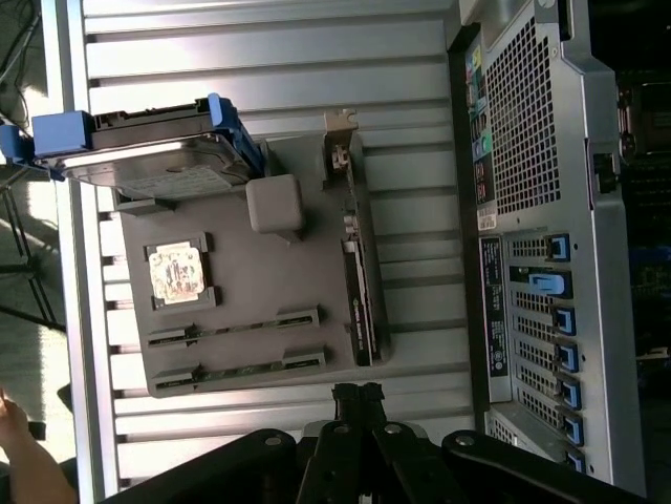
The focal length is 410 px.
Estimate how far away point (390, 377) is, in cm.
36.9
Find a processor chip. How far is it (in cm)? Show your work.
Location: (175, 265)
Opposite edges: (172, 244), (181, 301)
Apparent span = sqrt((181 - 172)^2 + (301 - 244)^2) = 58 px
Physical span ≈ 4.9 cm
Depth = focal length * physical span / apparent span = 410 * 4.9 / 58 = 34.6 cm
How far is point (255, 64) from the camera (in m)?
0.368
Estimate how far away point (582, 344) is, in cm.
21.7
